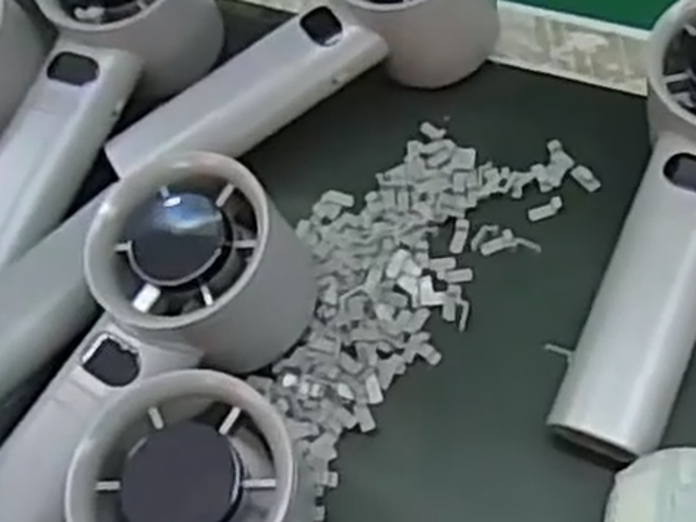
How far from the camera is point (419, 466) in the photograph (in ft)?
1.076

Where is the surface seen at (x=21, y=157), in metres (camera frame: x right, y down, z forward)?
(-0.115, -0.038, 0.383)

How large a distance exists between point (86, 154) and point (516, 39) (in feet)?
0.574

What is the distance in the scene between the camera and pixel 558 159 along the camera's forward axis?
37.5 cm

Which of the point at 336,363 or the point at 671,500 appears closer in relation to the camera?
the point at 671,500

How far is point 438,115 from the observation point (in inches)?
15.60

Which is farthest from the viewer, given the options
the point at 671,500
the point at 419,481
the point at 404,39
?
the point at 404,39

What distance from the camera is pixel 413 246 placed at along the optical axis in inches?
14.35

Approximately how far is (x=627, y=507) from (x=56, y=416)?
16.8 centimetres

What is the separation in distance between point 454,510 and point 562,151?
140 mm

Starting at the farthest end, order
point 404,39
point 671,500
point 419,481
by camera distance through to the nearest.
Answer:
point 404,39
point 419,481
point 671,500

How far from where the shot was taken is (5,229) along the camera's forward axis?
14.73 inches

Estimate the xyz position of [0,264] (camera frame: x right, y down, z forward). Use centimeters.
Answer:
(-11.7, 0.0, 37.0)

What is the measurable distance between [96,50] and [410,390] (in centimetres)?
17.3

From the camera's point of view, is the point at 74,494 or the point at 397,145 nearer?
the point at 74,494

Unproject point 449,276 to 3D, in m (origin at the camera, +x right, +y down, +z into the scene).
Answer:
(0.036, 0.005, 0.357)

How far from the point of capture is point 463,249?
0.362m

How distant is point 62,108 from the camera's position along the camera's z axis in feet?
1.275

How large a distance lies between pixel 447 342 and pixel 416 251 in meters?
0.037

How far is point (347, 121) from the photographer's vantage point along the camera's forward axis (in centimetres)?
39.9

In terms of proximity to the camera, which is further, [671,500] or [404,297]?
[404,297]

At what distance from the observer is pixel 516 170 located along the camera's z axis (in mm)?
376

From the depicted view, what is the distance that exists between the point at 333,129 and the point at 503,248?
0.085 metres
